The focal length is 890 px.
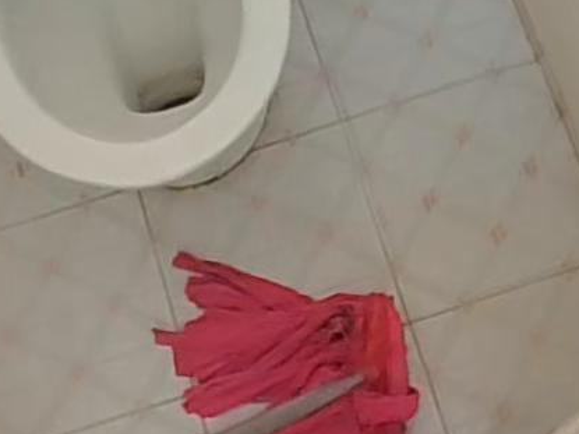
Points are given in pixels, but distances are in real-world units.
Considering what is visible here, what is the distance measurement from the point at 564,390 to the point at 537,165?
0.309m

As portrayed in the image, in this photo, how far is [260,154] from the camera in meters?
1.263

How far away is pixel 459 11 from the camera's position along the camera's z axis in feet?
4.222

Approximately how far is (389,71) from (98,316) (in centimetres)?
53.5

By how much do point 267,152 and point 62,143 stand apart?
1.377ft

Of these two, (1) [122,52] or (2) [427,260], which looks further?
(2) [427,260]

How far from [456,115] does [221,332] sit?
44.9 centimetres

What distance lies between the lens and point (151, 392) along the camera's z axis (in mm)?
1201

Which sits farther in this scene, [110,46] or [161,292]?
[161,292]

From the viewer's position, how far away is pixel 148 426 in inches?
46.67

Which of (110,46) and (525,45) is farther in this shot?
(525,45)

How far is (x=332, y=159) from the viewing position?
1.255 metres

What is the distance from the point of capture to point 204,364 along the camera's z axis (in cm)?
119.3

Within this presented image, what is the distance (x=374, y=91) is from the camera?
50.35 inches

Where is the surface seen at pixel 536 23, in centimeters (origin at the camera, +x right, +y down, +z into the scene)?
(36.8, -28.8, 130.4)

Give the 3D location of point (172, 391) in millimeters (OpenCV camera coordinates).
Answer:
(-155, 233, 1197)

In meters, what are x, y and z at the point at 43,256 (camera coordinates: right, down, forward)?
(-0.339, 0.055, 1.262)

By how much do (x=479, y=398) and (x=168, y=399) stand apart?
413mm

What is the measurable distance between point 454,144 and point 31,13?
57.9cm

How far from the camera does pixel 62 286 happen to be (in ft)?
4.107

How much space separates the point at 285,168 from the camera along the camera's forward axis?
125.8 cm
